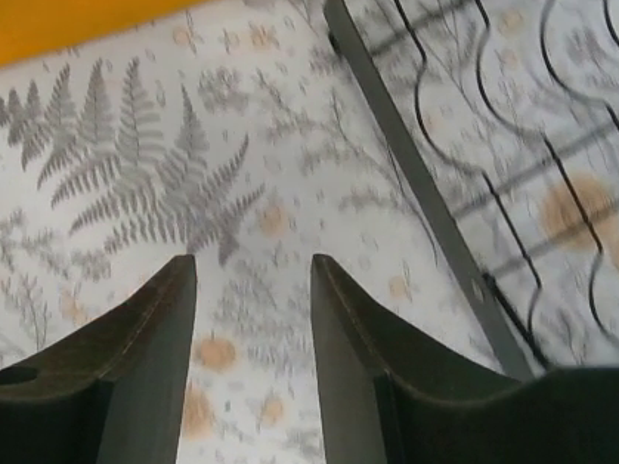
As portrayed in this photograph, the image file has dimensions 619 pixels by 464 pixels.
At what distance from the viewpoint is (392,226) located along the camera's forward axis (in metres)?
0.318

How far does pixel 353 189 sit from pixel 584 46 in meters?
0.140

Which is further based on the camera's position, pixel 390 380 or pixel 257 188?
pixel 257 188

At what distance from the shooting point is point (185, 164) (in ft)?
1.006

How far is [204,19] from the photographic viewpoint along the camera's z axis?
295 millimetres

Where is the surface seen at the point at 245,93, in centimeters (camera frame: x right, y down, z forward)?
(-3.4, -7.3, 30.2)

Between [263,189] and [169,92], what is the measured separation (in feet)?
0.238

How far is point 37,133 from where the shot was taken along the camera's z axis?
29.9 cm

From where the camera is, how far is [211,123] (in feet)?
0.997

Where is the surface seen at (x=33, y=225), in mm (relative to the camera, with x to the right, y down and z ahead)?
(-152, -3, 308)

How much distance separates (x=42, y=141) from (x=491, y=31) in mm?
245

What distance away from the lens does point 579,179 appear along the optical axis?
319mm

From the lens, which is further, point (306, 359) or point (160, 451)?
point (306, 359)

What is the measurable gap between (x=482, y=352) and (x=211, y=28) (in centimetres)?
22.8

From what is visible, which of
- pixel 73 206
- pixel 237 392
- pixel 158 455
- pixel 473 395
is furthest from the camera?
pixel 237 392

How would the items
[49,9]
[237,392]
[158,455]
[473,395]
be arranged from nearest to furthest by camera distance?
[473,395]
[158,455]
[49,9]
[237,392]

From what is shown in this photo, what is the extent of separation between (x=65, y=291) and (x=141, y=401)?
0.258 meters

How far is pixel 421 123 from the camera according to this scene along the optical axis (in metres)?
0.287

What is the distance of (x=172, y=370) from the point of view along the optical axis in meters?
0.110

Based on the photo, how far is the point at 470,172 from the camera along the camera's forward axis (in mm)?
315

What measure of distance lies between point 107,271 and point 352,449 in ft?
0.836

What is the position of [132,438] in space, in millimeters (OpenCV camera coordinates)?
(-24, 28, 78)

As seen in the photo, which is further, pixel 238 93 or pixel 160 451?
pixel 238 93
